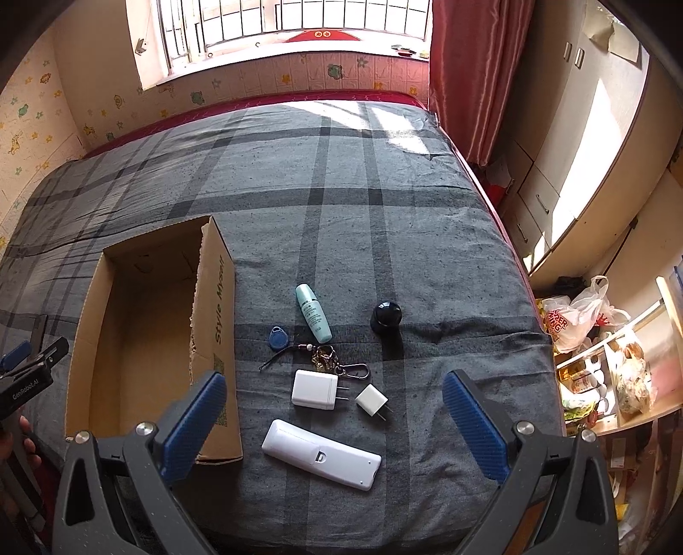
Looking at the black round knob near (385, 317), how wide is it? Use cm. About 3.7 cm
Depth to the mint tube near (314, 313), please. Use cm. About 33.7 cm
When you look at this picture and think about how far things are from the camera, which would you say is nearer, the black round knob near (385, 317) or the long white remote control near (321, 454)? The long white remote control
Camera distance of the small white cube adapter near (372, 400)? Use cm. About 28.1 cm
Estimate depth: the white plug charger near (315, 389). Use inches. About 11.3 in
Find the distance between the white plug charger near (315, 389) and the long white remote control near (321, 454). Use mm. About 77 mm
